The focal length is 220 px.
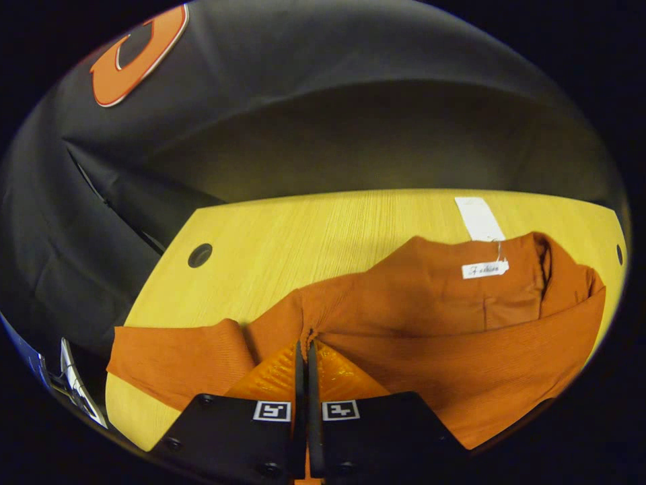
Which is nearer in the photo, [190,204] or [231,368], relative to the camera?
[231,368]

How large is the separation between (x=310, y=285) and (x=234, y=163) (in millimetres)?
237

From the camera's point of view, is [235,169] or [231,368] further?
[235,169]

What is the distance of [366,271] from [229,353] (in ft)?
0.550

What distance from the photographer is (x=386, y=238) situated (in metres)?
0.243

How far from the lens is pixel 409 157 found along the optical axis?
24.1cm

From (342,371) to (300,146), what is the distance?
273 mm

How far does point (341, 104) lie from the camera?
191 millimetres

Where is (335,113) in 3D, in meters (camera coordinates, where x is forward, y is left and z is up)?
(0.204, -0.017, 0.164)

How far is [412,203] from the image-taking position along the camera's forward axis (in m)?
0.269

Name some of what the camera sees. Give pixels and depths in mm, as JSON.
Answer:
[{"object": "orange garment", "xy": [445, 323], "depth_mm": 152}, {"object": "wooden table", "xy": [291, 236], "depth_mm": 289}, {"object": "white tag", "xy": [484, 269], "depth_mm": 170}]

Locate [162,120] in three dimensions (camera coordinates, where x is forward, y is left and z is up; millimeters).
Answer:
(197, 224, 203)

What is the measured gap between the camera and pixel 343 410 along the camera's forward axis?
0.183 ft

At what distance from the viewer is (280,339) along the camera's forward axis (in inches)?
7.26

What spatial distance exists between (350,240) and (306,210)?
0.319ft

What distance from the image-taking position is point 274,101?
0.640ft

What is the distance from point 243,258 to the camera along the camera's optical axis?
0.284m

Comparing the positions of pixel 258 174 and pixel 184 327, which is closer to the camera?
pixel 184 327
